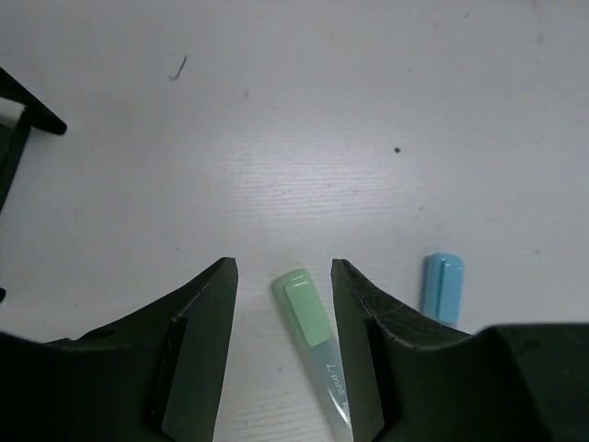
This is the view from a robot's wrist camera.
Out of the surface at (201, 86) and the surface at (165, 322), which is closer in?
Of the surface at (165, 322) and the surface at (201, 86), the one nearer the lens is the surface at (165, 322).

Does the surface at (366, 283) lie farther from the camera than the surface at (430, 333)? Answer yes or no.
Yes

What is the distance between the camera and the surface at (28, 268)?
The surface at (28, 268) is at a depth of 20.3 cm.

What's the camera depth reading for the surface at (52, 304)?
Measured from the camera, the surface at (52, 304) is 20.4 cm away.

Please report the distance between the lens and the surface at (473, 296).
In camera coordinates, the surface at (473, 296) has a depth of 25.8 cm.

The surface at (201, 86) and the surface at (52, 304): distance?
From the surface at (201, 86) to the surface at (52, 304) it is 15.9 cm.

